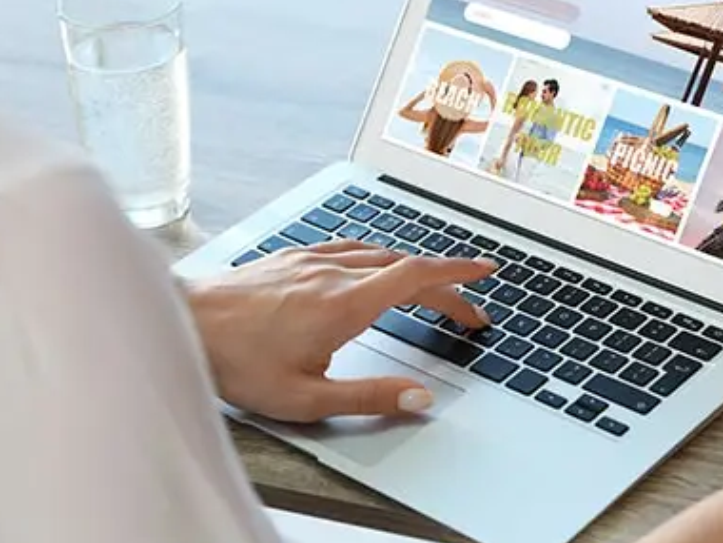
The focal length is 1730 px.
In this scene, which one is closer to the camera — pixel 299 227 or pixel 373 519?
pixel 373 519

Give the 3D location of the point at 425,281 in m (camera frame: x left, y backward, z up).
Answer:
(-0.04, -1.05, -0.01)

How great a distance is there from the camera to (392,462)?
959 millimetres

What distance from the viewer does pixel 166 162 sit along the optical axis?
47.6 inches

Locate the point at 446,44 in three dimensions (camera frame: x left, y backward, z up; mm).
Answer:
(-60, -1213, 160)

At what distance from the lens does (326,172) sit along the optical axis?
124cm

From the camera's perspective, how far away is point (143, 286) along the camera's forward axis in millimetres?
639

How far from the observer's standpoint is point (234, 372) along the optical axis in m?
1.00

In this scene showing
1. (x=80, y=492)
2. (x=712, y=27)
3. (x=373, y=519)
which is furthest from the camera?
(x=712, y=27)

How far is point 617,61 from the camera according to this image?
3.75ft

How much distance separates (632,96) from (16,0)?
616mm

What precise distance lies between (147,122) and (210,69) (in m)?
0.20

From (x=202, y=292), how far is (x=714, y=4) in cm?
38

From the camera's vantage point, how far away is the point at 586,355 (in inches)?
41.0

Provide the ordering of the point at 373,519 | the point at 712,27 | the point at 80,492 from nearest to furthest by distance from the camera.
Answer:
the point at 80,492 < the point at 373,519 < the point at 712,27

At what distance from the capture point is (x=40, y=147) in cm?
62

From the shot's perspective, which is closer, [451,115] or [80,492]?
[80,492]

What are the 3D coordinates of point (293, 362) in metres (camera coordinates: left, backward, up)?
(0.04, -1.00, -0.05)

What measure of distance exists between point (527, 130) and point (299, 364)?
0.27 metres

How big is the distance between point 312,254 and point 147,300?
451mm

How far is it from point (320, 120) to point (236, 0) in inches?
9.2

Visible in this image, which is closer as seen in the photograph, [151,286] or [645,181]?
[151,286]

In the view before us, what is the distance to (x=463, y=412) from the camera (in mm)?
995
